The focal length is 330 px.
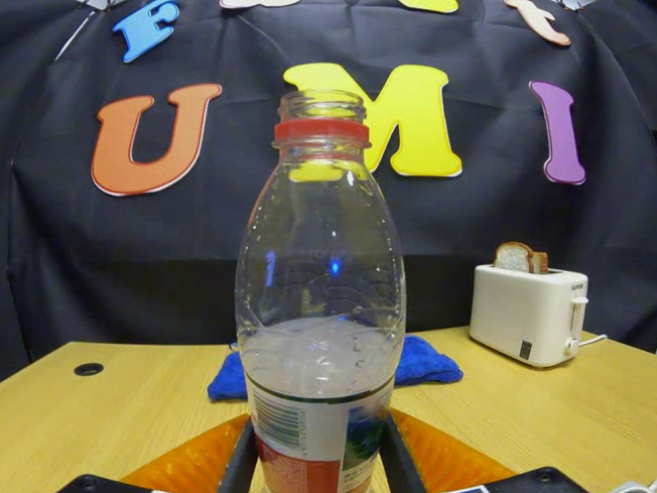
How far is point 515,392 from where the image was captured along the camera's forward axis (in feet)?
1.002

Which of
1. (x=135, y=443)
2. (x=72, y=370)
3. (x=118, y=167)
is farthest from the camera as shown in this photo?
(x=118, y=167)

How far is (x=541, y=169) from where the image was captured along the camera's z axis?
0.546m

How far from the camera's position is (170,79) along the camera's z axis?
0.547 meters

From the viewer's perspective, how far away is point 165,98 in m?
0.538

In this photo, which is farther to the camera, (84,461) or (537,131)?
(537,131)

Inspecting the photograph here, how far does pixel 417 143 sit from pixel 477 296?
333mm

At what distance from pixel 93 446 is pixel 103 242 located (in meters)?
0.426

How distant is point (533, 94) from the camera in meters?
0.542

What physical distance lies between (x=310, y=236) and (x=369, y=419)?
7.1 centimetres

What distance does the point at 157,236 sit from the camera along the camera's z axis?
1.664 ft

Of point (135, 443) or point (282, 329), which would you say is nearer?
point (282, 329)

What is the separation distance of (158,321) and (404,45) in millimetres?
842

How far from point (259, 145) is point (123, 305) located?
42.2cm

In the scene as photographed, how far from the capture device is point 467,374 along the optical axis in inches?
14.75

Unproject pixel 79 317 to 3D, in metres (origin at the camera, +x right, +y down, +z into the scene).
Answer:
(-0.512, 0.145, 0.491)

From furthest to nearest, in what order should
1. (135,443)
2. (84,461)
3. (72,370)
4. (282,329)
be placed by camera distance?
(72,370) → (135,443) → (84,461) → (282,329)

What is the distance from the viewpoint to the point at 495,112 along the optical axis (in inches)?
21.88

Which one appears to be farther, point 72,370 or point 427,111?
point 427,111

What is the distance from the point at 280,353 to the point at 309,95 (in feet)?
0.293

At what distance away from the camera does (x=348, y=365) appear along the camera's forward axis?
0.085m

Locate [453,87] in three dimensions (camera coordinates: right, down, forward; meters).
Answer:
(0.265, -0.395, 0.566)

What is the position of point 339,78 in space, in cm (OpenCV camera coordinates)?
(2.3, -39.1, 56.6)
